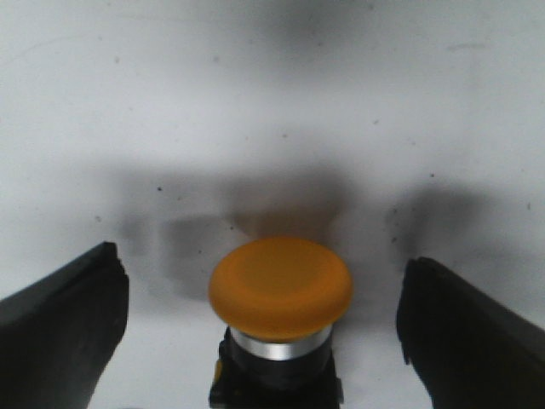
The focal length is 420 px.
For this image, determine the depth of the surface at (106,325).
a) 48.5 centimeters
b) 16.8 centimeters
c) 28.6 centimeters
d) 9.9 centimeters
d)
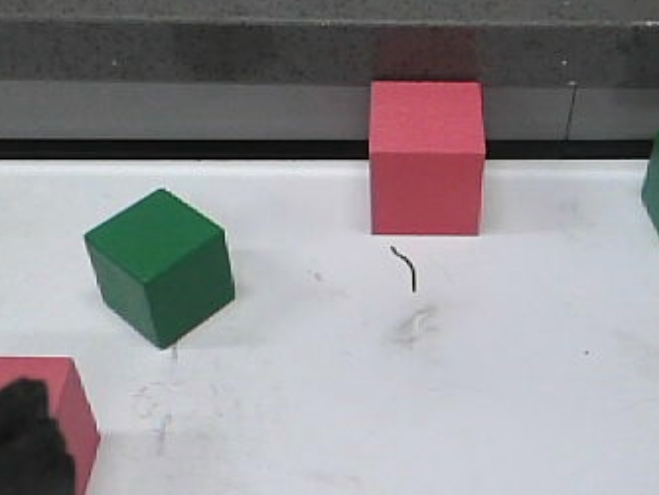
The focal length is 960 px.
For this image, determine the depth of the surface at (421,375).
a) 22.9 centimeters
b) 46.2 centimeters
b)
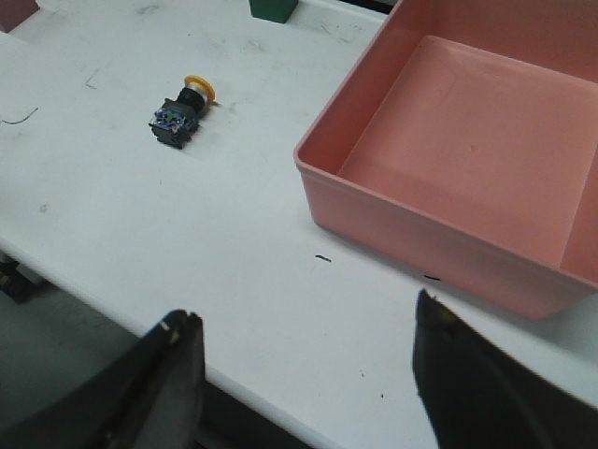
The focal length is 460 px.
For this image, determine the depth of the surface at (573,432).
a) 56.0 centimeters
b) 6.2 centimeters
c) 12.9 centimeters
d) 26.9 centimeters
b)
